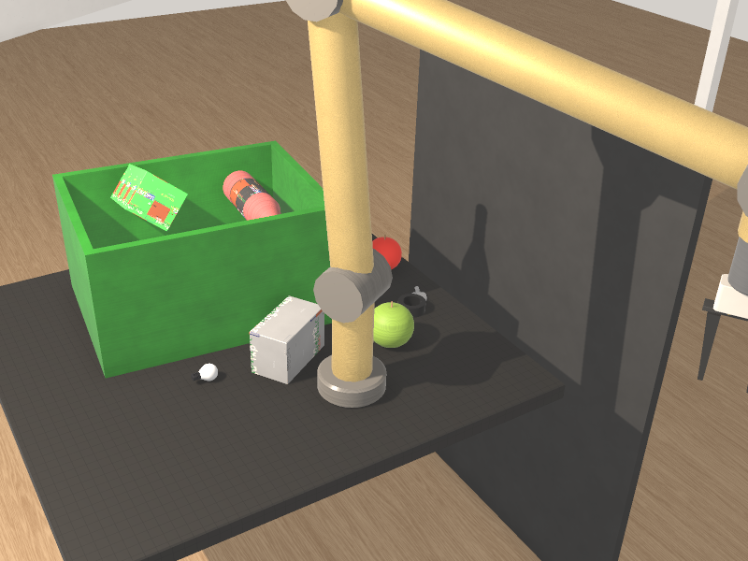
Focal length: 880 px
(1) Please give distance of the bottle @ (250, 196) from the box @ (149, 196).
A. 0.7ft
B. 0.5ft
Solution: A
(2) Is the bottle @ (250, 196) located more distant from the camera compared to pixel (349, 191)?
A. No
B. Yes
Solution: B
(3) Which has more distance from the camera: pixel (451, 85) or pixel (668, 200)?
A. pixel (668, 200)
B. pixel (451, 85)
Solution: B
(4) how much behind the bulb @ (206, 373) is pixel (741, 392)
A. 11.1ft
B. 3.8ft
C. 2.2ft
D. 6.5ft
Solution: B
